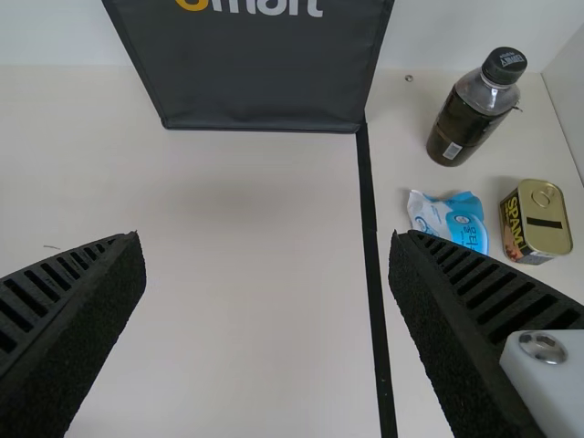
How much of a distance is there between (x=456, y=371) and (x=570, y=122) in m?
0.628

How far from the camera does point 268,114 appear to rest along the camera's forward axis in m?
0.510

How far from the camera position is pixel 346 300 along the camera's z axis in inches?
17.01

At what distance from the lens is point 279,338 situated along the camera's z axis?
1.352ft

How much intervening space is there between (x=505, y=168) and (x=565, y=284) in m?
0.174

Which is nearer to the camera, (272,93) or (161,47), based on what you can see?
(161,47)

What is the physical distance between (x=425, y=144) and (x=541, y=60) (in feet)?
0.829

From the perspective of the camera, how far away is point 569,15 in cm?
50.4

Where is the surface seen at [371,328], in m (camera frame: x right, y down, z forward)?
(0.093, 0.129, 0.419)

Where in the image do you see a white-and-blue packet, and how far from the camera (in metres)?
[450, 220], 0.411 metres

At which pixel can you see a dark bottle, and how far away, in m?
[469,115], 0.419 m

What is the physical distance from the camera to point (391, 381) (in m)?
0.395

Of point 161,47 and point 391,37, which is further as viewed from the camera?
point 391,37

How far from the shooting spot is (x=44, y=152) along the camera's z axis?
51.4 cm

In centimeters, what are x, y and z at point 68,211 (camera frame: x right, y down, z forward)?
(-30.0, -1.0, 47.6)

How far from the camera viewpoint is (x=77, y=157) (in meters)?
0.512

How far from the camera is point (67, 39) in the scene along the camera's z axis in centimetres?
54.4

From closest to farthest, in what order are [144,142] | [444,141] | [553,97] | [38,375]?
1. [38,375]
2. [444,141]
3. [144,142]
4. [553,97]

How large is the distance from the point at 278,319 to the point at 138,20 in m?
0.366

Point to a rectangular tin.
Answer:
[537,222]
